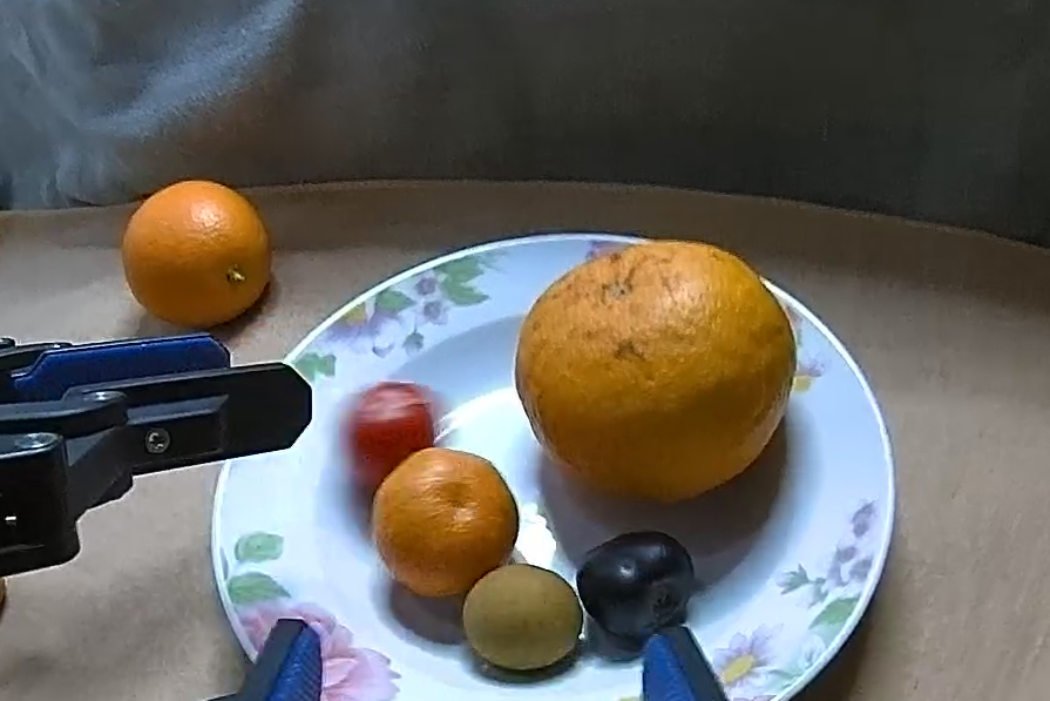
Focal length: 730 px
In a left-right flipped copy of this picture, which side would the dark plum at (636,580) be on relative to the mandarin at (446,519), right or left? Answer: left
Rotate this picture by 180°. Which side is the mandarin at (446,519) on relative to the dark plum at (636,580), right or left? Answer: right
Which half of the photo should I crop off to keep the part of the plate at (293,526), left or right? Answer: right
